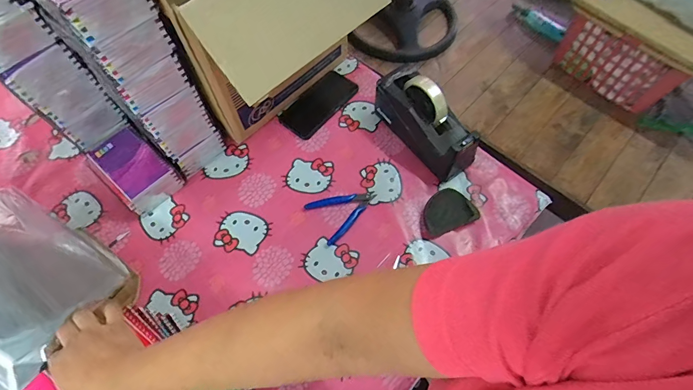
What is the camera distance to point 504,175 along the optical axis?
2.245 feet

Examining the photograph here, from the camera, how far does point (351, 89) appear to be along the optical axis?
776mm

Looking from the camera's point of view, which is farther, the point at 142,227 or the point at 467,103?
the point at 467,103

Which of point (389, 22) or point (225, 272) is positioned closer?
point (225, 272)

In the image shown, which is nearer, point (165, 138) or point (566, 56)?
point (165, 138)

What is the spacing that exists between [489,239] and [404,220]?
0.464 feet

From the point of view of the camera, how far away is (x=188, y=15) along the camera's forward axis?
0.463 m

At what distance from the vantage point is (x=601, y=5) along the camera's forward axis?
1007 mm

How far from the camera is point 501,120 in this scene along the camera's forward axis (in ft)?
3.835

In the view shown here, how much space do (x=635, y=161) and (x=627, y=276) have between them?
1140mm

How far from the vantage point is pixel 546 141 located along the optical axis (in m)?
1.166

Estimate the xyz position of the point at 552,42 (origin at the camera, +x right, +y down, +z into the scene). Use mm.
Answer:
(682, -504, 1262)

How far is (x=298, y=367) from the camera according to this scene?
321 millimetres

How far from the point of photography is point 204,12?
46.7 centimetres

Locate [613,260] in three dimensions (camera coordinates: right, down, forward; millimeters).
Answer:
(133, 33, 190)

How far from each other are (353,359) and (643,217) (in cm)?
22.1

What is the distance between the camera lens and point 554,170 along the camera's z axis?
110.9 centimetres

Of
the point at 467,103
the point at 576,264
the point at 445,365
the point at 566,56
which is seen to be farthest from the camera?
the point at 566,56

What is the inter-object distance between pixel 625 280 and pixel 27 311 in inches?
23.81

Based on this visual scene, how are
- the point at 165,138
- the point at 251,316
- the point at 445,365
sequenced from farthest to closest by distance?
the point at 165,138 > the point at 251,316 > the point at 445,365

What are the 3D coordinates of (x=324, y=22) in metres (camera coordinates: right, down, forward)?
(-0.035, -0.283, 0.624)

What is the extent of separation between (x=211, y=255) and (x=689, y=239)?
591mm

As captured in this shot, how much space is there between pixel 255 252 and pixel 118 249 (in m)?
0.223
